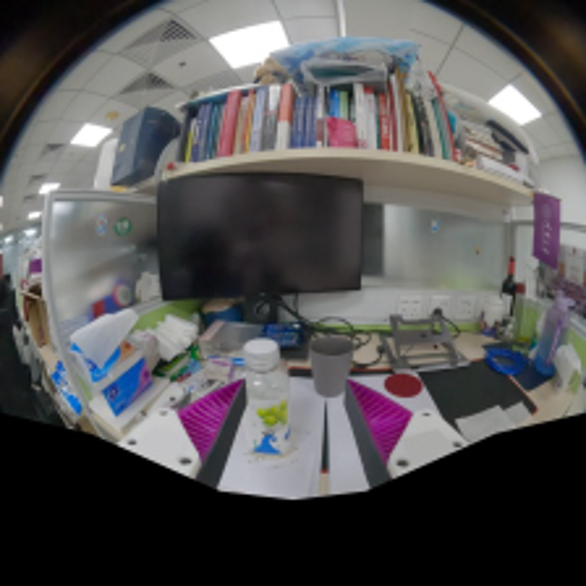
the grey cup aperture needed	6 cm
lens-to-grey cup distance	36 cm
